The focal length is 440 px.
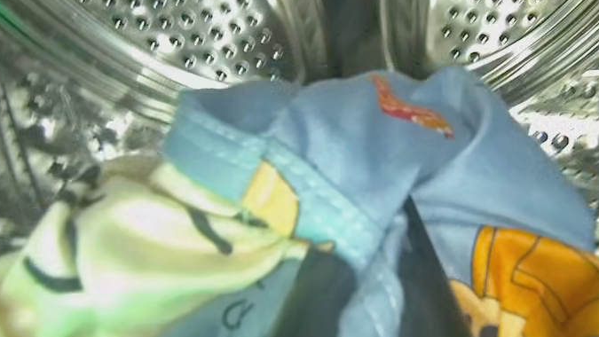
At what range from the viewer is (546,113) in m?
0.288

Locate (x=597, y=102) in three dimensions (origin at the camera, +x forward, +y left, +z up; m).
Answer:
(0.257, -0.196, 0.042)

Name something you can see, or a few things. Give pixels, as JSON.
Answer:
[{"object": "clothes", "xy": [349, 148]}]

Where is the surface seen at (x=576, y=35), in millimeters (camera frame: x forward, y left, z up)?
(285, -204, 98)

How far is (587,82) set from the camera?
269mm

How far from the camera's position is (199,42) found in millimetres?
344

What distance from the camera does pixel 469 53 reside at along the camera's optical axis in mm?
319

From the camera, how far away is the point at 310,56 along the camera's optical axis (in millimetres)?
335

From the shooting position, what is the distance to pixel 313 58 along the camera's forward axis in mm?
335

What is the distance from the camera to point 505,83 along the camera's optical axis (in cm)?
31.1

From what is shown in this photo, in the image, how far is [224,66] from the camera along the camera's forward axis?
0.352 m
